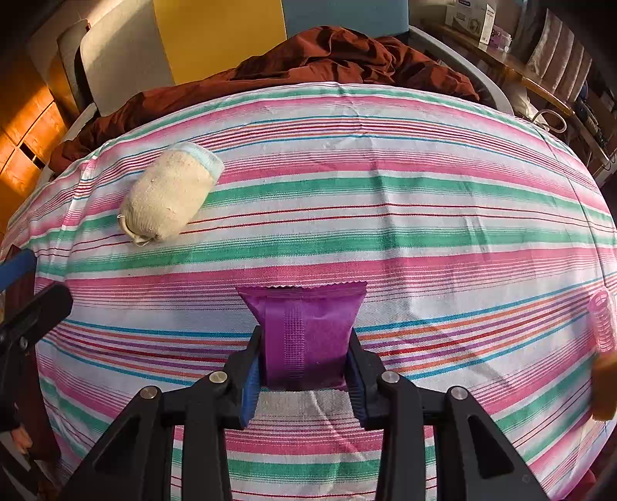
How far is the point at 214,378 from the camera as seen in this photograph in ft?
0.247

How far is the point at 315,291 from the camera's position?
0.102 meters

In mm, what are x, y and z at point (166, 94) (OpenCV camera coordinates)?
(-180, -229, 208)

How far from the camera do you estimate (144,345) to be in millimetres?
125

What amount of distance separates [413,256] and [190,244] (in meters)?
0.145

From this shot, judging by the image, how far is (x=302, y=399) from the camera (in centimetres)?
11.2

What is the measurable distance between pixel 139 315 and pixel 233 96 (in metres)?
0.246

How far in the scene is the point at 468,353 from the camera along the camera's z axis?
0.110 m

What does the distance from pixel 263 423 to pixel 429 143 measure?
0.793 ft

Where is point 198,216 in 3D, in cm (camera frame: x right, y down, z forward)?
(-7.4, -3.8, 15.4)

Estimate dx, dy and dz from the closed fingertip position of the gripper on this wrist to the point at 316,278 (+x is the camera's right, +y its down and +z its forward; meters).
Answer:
(0.006, -0.031, 0.005)

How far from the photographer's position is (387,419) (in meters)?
0.063

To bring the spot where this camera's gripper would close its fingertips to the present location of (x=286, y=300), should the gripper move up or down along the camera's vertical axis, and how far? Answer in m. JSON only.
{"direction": "up", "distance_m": 0.023}

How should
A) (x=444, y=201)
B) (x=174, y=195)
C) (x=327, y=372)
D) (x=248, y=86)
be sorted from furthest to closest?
1. (x=248, y=86)
2. (x=444, y=201)
3. (x=174, y=195)
4. (x=327, y=372)

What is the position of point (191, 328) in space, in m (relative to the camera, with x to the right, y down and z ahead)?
(-0.067, 0.036, 0.128)

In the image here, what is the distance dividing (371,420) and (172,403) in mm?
69

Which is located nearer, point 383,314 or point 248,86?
point 383,314

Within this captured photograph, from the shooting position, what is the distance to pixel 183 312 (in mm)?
132

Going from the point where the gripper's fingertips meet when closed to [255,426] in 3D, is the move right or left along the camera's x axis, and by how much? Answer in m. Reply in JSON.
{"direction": "left", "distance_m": 0.027}

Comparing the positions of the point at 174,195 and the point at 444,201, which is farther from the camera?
the point at 444,201

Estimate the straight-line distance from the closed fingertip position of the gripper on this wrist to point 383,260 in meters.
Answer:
0.063

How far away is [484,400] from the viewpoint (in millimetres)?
98

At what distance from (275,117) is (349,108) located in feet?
0.232

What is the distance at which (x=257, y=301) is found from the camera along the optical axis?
0.318 ft

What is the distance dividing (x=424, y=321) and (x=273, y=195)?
0.412 ft

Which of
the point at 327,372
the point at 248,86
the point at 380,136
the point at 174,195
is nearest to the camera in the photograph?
the point at 327,372

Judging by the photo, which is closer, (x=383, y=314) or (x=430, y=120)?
(x=383, y=314)
